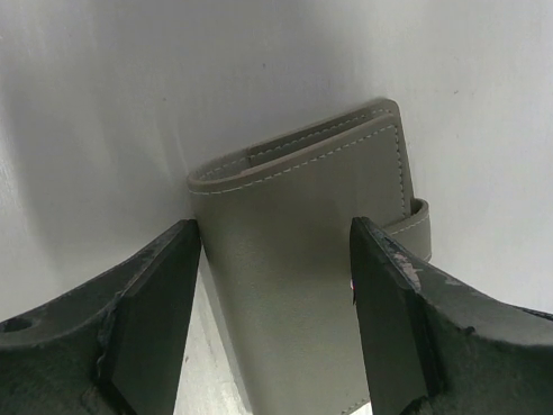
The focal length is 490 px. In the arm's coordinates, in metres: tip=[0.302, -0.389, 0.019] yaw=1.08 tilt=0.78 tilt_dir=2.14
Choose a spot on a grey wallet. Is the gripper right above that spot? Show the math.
Grey wallet: at (281, 195)
Where the gripper would land: (271, 226)
Error right in the image: about 0.001 m
Error up in the image: about 0.012 m
Image right, in the arm's axes = (cos(yaw), sin(yaw)) = (cos(1.08), sin(1.08)) = (0.471, 0.882)
Image up, in the arm's axes = (-sin(yaw), cos(yaw)) = (-0.882, 0.471)
Move = error right * image right + error up * image up = 0.001 * (0.471, 0.882) + 0.012 * (-0.882, 0.471) = (-0.010, 0.007) m
Goal = tip + move = (0.302, -0.389) + (-0.010, 0.007) = (0.292, -0.382) m
Length of the move = sqrt((-0.010)^2 + 0.007^2) = 0.012 m
Lined up (within 0.02 m)? 0.012 < 0.02, so yes
